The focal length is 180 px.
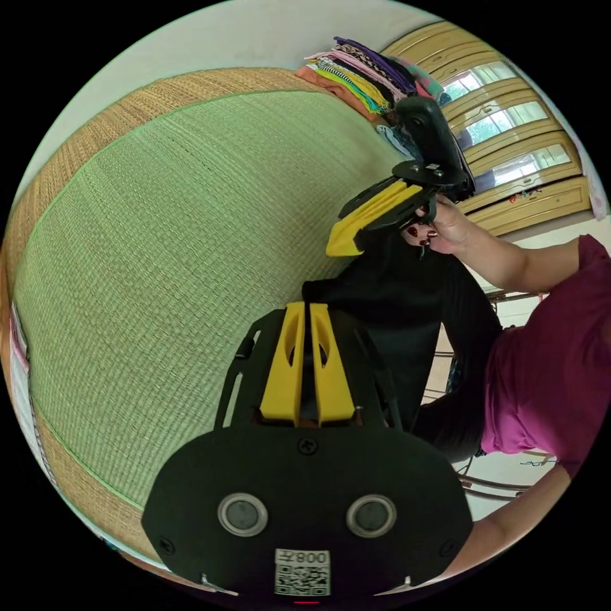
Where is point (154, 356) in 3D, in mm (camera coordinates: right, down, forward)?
(-242, 70, 214)

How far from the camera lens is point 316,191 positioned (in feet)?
1.286

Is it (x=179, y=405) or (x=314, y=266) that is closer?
(x=179, y=405)

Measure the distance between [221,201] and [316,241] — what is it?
0.214m

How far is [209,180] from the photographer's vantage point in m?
0.271

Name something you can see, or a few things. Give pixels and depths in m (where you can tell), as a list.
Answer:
- black long pants [394,305]
- green woven mat [178,254]: 0.245 m

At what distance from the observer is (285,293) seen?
0.329 meters

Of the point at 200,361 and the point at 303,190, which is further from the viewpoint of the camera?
the point at 303,190

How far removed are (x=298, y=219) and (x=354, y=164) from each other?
39.2 centimetres

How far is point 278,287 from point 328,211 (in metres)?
0.243

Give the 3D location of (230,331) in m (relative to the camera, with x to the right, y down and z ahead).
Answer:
(-0.128, 0.032, 0.278)

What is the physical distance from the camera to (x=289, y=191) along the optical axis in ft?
1.170

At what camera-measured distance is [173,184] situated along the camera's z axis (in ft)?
0.772

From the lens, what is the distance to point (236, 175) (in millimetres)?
299

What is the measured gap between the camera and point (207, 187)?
0.884ft

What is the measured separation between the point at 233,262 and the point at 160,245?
0.138 meters

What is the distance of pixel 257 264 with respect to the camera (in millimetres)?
310
